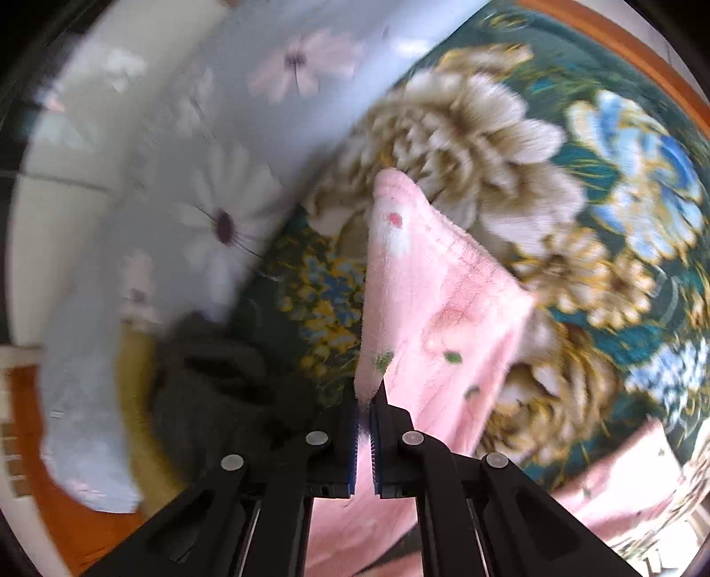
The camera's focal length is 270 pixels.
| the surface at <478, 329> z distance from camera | 0.176 m |
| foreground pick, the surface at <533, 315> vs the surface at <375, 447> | the surface at <375, 447> |
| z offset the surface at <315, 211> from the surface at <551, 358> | 0.102 m |
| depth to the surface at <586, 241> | 0.176 m |
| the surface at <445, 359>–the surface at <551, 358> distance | 0.118 m |
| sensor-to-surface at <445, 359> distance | 0.166 m |
